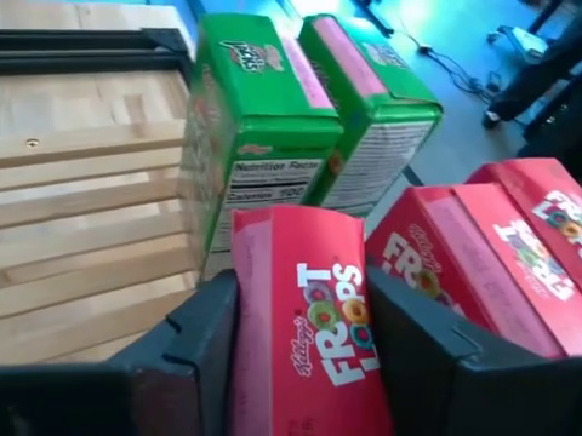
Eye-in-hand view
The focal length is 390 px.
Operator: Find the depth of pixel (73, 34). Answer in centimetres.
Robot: 53.7
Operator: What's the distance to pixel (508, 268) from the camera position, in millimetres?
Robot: 123
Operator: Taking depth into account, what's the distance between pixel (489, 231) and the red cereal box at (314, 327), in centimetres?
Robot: 8.0
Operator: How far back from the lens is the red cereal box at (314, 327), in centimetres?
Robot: 8.2
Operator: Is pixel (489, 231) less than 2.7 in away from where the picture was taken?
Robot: no
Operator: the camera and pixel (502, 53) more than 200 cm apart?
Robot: yes
